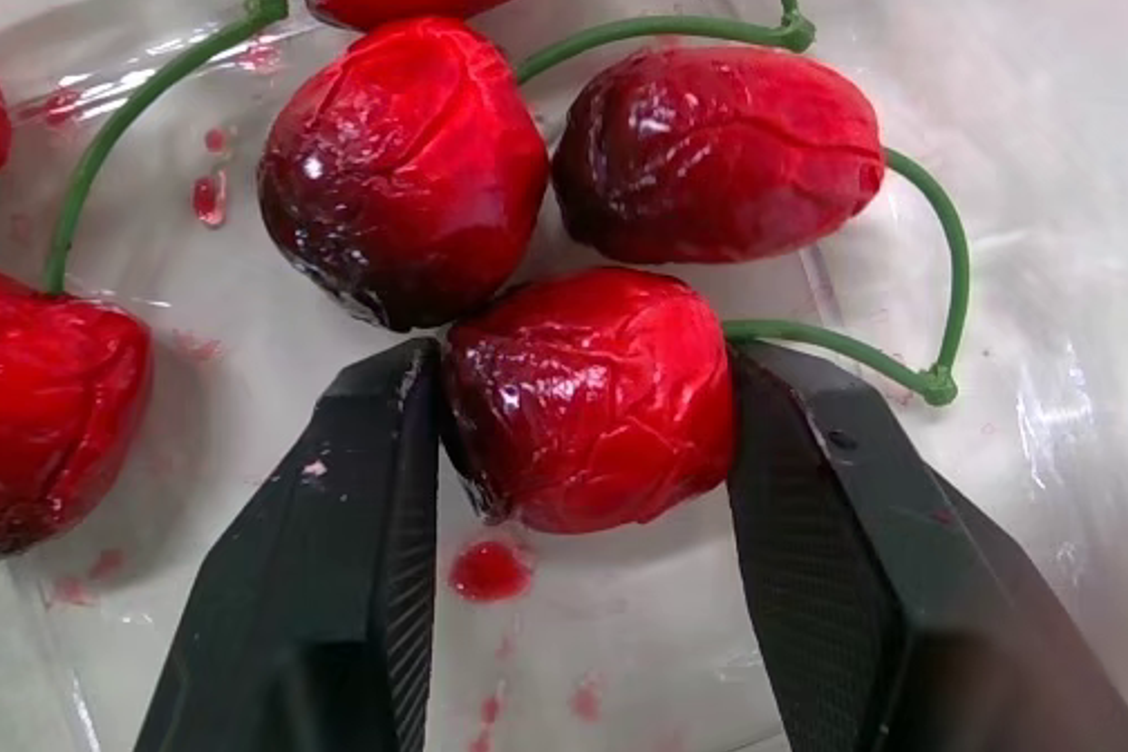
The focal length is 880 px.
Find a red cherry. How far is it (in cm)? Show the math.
Pixel: (591, 381)
Opposite edges: (455, 427), (729, 374)
Span in the image = sqrt((729 - 455)**2 + (427 - 374)**2) = 279 px
Actual span ~ 2.7 cm
Depth = focal length * actual span / span in the image = 880 * 2.7 / 279 = 8.5 cm
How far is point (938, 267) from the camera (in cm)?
10.5
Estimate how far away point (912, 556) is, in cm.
6.2
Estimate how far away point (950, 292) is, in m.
0.105
